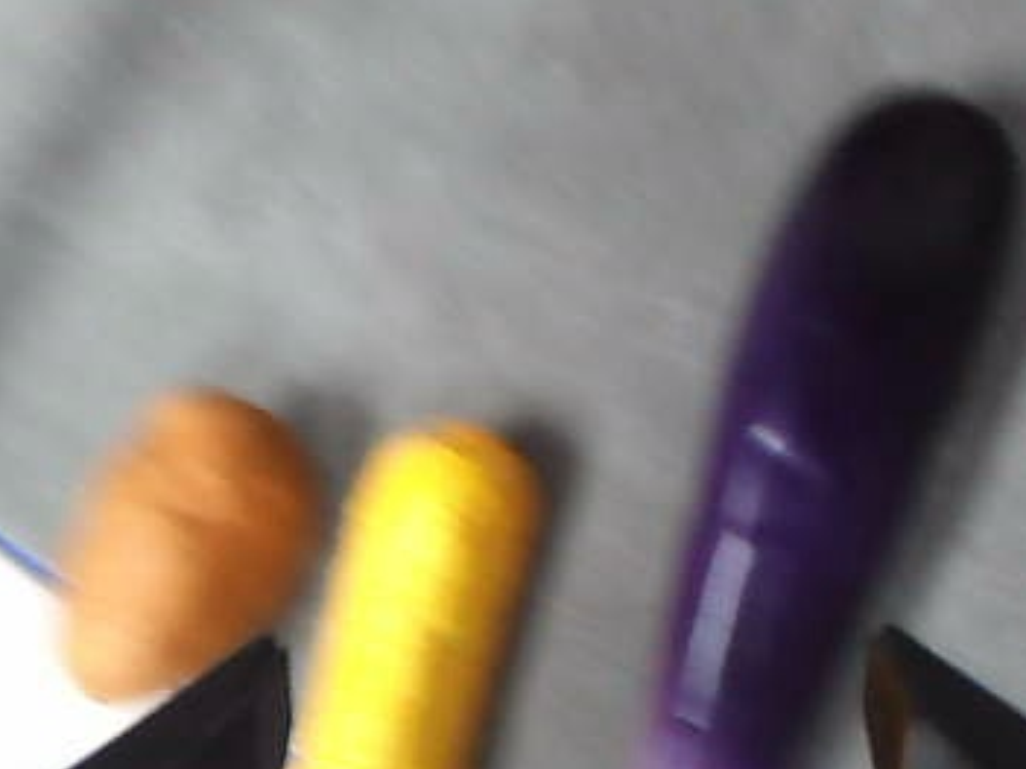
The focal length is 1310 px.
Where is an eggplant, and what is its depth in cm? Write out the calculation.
Location: (875, 290)
Endpoints: (703, 482), (890, 550)
Span in pixels = sqrt((890 - 703)**2 + (550 - 482)**2) = 199 px
True span ~ 4.3 cm
Distance = focal length * true span / span in pixels = 1310 * 4.3 / 199 = 28.3 cm
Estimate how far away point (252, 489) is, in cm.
37.4
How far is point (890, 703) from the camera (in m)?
0.110
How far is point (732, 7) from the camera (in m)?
0.367
